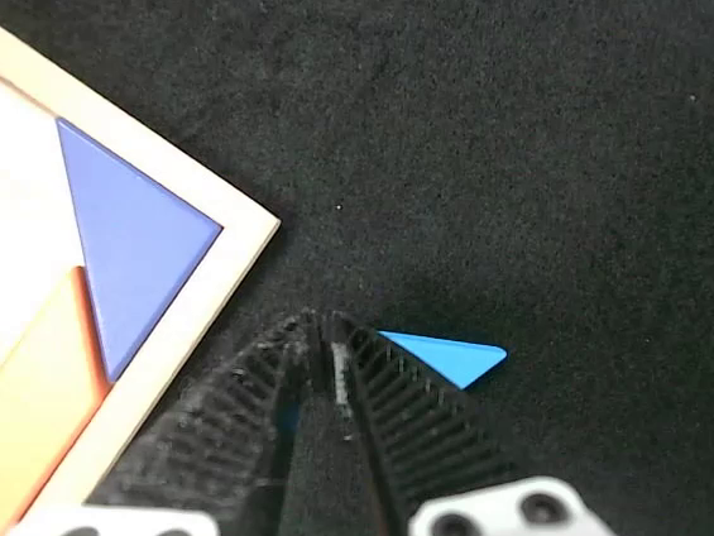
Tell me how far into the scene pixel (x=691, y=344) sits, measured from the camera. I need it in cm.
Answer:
16.1 centimetres.
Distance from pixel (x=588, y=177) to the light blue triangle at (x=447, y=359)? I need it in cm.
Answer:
6.4 centimetres.
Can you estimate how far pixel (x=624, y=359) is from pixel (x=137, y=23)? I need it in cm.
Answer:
16.0 centimetres.
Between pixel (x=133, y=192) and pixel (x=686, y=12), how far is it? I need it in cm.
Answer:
15.7 centimetres.
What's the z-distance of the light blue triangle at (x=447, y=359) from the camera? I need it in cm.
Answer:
14.9 centimetres.
